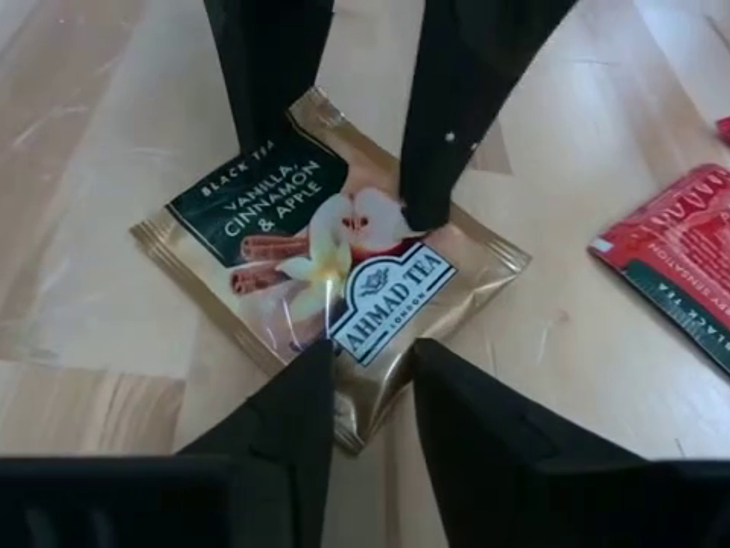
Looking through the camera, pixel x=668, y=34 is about 210 mm away.
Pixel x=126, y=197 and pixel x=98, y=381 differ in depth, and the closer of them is pixel x=98, y=381.
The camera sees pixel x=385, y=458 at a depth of 95 mm.
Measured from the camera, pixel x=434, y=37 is 98 mm away.
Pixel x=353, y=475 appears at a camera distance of 92 mm.
